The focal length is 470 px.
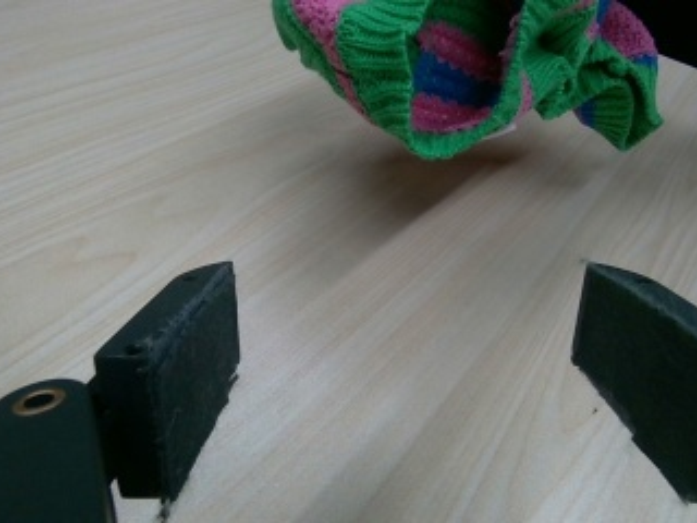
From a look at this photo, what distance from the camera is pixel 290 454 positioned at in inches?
5.85

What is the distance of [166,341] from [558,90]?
0.178 meters

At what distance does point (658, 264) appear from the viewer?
224 millimetres

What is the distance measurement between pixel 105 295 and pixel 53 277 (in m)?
0.023

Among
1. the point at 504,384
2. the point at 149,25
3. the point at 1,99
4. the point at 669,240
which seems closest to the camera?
the point at 504,384

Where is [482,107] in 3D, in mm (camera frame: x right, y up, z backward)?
(49, 56, -171)

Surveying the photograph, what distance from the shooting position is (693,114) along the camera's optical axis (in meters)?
0.335

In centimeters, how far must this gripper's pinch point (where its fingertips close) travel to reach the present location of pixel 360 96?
7.5

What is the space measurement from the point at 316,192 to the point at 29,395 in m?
0.176

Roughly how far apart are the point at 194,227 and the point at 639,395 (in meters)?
0.179

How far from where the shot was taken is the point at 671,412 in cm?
7.1

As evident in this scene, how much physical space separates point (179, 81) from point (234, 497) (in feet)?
0.794

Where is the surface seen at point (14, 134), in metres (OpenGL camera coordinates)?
(-0.165, 0.063, -0.238)

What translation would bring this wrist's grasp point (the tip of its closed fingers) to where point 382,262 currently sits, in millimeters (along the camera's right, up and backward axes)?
(1, 7, -94)

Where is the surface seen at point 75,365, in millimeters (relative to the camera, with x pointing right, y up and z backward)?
(-92, -35, -161)

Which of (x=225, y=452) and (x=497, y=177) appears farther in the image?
(x=497, y=177)

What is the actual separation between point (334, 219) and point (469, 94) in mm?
82

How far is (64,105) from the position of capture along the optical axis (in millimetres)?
260

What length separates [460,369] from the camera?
0.574ft

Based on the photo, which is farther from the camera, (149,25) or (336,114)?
(149,25)

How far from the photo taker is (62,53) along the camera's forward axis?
0.967 feet

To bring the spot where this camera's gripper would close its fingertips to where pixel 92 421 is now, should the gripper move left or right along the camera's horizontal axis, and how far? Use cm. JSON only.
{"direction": "left", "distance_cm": 4.7}

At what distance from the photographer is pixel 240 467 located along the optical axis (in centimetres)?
14.5

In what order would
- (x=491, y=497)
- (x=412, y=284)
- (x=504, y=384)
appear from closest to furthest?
(x=491, y=497) → (x=504, y=384) → (x=412, y=284)

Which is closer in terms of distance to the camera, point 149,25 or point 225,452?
point 225,452

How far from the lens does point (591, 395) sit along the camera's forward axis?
17.2cm

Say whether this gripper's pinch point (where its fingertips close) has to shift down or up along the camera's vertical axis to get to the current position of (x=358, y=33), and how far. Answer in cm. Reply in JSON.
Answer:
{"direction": "up", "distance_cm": 7.7}
